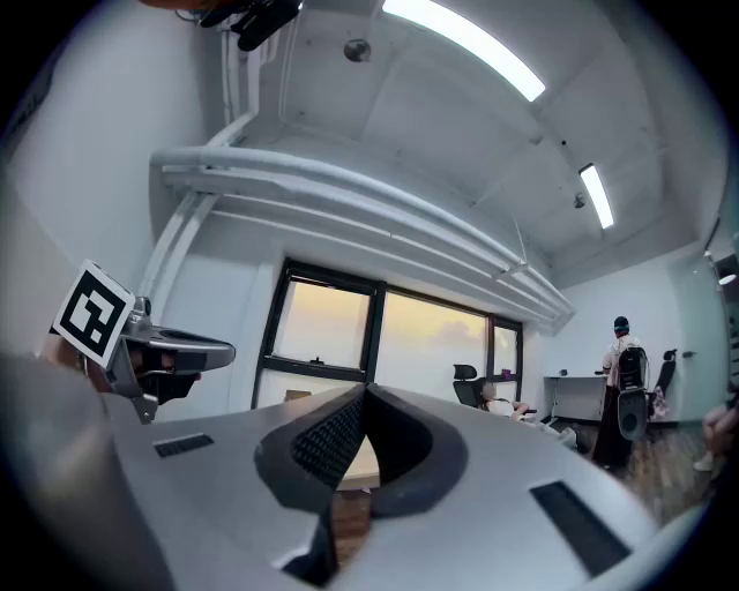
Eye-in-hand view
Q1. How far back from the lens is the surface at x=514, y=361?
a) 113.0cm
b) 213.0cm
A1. b) 213.0cm

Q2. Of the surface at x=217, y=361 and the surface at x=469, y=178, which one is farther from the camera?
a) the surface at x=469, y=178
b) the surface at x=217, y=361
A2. a) the surface at x=469, y=178

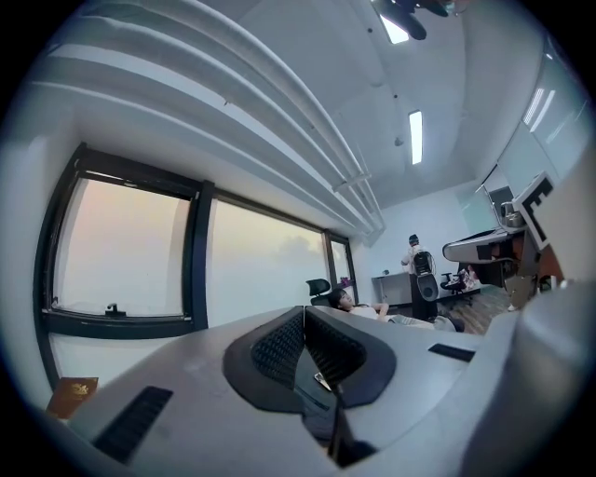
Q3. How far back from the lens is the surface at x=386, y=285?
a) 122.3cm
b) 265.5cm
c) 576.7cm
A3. b) 265.5cm

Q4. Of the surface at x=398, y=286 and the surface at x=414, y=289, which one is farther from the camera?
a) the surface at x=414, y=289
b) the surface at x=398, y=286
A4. b) the surface at x=398, y=286

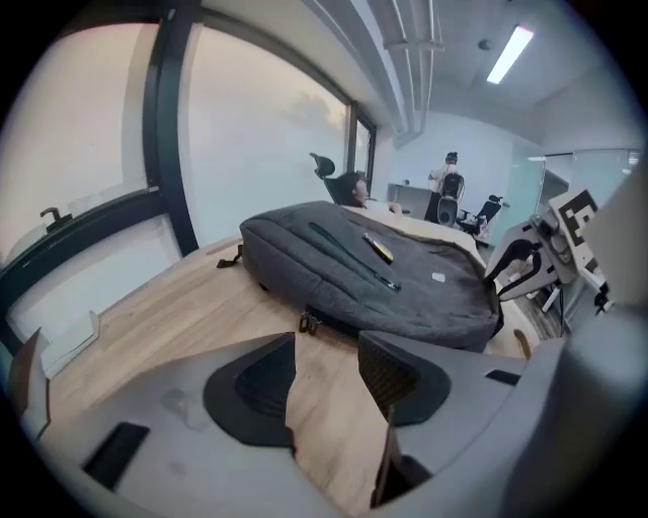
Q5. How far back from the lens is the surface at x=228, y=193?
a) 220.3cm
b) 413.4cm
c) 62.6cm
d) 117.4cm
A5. c) 62.6cm

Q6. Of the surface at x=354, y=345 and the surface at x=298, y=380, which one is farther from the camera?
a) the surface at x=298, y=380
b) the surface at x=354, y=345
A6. b) the surface at x=354, y=345

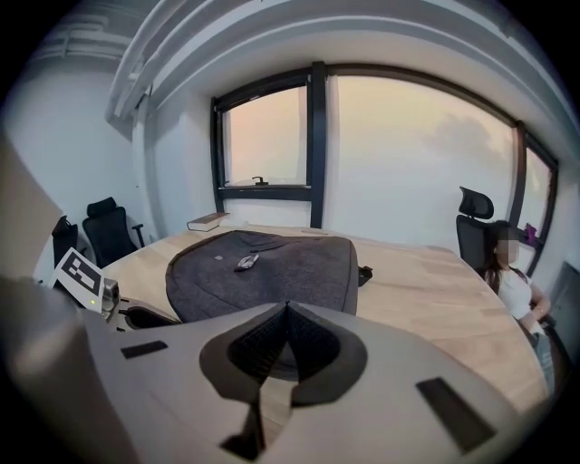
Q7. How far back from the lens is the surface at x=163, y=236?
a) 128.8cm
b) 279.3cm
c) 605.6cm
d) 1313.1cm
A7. a) 128.8cm

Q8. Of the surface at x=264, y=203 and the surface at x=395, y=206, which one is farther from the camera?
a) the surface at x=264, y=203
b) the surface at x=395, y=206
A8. a) the surface at x=264, y=203

